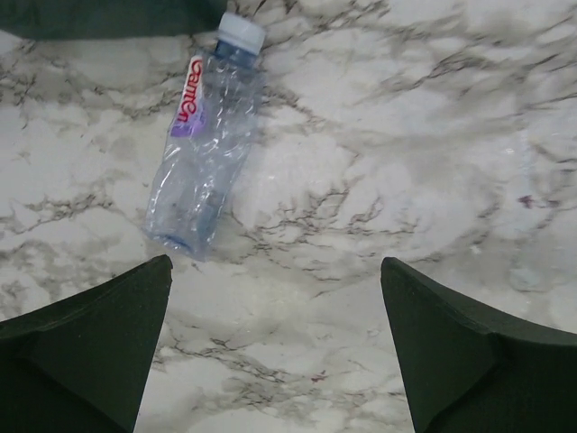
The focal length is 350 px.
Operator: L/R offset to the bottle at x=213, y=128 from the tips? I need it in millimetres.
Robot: 54 millimetres to the left.
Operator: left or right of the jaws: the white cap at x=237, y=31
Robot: Left.
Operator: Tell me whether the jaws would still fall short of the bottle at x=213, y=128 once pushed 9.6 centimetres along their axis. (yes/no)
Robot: Yes.
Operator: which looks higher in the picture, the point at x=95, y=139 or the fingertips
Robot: The point at x=95, y=139.
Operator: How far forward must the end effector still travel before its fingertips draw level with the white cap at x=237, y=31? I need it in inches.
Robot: 6.6 inches.
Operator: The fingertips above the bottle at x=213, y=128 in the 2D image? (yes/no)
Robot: No.
